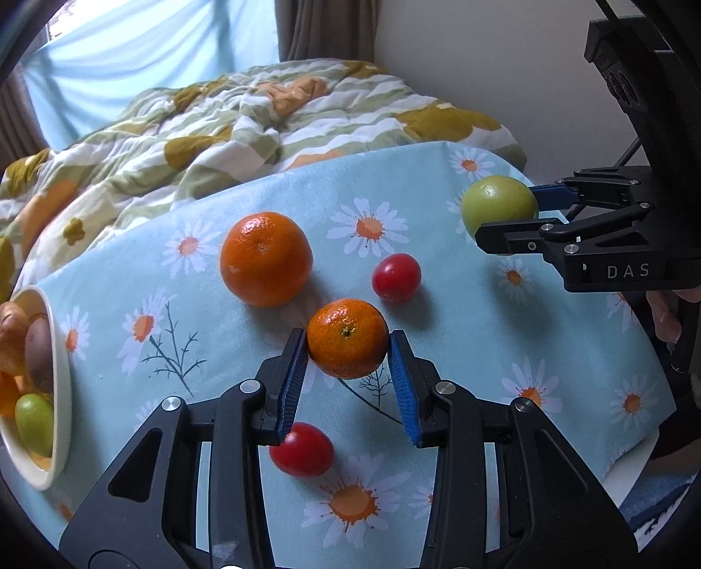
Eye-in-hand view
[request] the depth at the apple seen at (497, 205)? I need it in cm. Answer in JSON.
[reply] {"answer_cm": 14.3}
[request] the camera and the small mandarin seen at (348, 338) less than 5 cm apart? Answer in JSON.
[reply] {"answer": false}
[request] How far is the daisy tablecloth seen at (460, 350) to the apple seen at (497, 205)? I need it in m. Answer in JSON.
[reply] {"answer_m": 0.095}
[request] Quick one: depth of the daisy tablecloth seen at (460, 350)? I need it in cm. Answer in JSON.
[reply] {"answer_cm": 16.1}
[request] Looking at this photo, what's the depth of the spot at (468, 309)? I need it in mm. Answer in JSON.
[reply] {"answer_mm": 176}
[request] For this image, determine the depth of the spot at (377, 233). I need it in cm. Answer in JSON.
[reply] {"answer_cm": 20.5}
